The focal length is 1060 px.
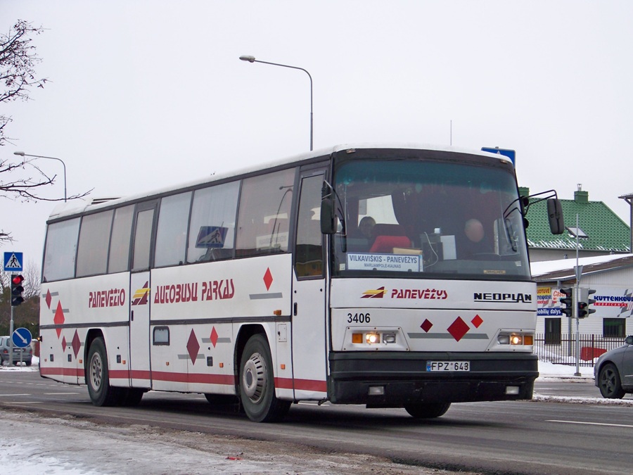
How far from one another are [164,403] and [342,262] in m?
8.51

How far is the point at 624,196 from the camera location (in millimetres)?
78562

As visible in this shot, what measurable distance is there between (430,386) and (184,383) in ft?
15.8

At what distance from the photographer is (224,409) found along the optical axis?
56.2 ft

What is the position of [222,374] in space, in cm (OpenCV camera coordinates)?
(-129, 188, 1453)

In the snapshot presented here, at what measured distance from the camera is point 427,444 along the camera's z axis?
10.6 metres

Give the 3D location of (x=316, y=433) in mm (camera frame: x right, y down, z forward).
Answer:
(4, 2211, 12000)

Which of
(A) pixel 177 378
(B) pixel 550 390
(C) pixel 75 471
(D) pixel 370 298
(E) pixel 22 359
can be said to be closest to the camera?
(C) pixel 75 471

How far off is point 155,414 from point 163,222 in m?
3.00

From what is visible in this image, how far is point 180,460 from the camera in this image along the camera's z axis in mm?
8844

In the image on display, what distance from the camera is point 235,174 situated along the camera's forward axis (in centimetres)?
1494

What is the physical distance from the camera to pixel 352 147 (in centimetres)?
1248

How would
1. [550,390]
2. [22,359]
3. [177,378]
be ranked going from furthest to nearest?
[22,359], [550,390], [177,378]

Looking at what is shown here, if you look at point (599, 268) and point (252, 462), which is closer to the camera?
point (252, 462)

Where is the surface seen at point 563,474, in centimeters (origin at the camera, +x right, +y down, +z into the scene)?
(191, 183, 821)

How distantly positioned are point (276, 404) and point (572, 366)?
1277 inches

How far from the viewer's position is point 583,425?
12.8 m

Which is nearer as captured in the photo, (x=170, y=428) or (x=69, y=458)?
(x=69, y=458)

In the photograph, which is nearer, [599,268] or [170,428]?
[170,428]

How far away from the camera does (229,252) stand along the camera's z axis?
14.6 meters

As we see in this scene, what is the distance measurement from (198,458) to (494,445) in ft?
10.2

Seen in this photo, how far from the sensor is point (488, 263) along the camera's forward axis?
499 inches

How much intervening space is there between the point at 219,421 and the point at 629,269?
4967cm
